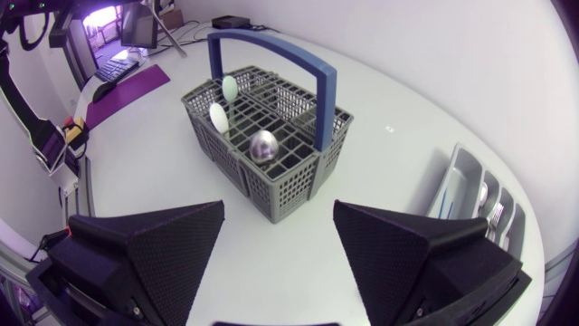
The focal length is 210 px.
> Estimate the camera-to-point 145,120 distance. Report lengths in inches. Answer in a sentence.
The estimated depth of point 145,120 from the camera is 17.5 inches.
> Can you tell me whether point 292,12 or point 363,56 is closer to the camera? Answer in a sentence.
In this photo, of point 292,12 and point 363,56, the one closer to the camera is point 363,56.
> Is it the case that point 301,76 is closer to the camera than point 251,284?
no
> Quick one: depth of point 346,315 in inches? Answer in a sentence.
From the lens, point 346,315 is about 7.6 inches away.
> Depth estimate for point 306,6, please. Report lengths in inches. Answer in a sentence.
The depth of point 306,6 is 26.6 inches.
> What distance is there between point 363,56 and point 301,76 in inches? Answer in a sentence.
The vector from point 363,56 to point 301,76 has a length of 10.8 inches.
